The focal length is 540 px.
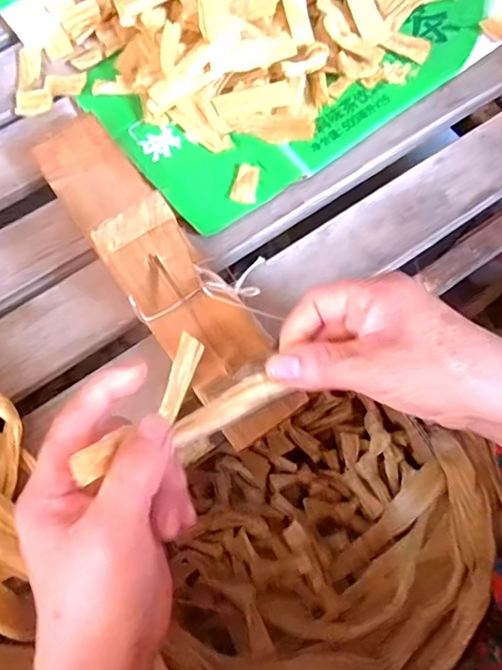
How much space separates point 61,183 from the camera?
15.55 inches

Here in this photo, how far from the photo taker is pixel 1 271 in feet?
1.312

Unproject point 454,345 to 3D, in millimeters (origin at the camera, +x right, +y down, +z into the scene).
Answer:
(96, 5, 252)

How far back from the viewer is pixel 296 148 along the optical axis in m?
0.424

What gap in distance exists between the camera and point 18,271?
1.315 feet

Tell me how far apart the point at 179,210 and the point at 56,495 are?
236 millimetres

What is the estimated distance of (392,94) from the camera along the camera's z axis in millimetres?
438

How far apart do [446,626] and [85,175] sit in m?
0.444

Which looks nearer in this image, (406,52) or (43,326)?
(43,326)

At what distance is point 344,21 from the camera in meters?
0.440

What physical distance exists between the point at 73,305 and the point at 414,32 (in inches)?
14.64

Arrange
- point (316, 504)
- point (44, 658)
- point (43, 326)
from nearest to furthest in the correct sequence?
point (44, 658) → point (43, 326) → point (316, 504)

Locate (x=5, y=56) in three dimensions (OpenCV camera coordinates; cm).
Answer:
(-20.9, -23.7, 45.7)

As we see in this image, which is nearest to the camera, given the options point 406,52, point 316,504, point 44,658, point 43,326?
point 44,658

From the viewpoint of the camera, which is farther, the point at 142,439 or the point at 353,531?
the point at 353,531

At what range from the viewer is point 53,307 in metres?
0.394

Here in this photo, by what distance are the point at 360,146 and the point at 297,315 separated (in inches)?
8.18

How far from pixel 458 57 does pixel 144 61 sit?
0.861 ft

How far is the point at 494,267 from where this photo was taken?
2.064 feet

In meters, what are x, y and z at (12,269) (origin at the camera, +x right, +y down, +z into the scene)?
(-0.179, -0.049, 0.401)

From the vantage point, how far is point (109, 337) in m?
0.384

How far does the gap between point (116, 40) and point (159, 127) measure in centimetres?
9.6

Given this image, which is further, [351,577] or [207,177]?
[351,577]
